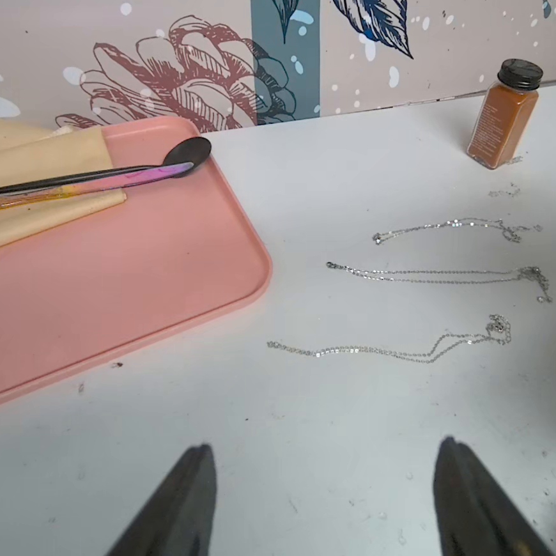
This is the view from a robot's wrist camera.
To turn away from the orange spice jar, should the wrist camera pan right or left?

left

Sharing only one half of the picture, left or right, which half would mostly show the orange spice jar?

right

